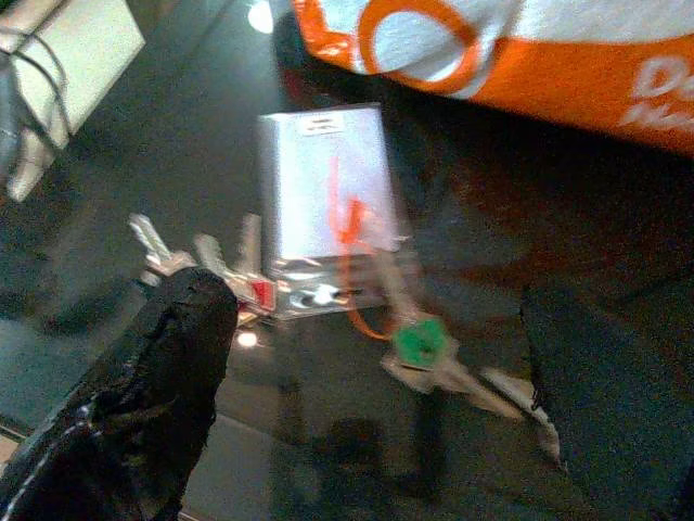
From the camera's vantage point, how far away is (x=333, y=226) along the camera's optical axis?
0.181 metres

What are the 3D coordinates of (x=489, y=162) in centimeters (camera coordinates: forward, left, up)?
(20.1, -6.6, 4.3)

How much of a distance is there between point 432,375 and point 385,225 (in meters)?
0.062

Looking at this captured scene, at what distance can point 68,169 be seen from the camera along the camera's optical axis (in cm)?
20.0

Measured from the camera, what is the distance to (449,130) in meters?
0.208

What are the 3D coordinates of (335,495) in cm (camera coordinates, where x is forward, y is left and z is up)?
(14.9, 0.4, -8.1)

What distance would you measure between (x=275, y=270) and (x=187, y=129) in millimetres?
87

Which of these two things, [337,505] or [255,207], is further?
[255,207]

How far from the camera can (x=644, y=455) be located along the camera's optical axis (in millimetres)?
62

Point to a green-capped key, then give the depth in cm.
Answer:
(418,342), 16.5 cm

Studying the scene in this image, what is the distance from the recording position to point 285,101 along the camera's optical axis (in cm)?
21.3

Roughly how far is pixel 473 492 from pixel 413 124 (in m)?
0.155

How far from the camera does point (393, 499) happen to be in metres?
0.148

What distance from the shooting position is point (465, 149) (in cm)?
20.4

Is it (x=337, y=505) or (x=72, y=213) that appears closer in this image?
(x=337, y=505)

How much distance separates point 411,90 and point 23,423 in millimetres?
215

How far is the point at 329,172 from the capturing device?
19.2 centimetres

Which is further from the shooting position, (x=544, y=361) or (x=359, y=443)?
(x=359, y=443)
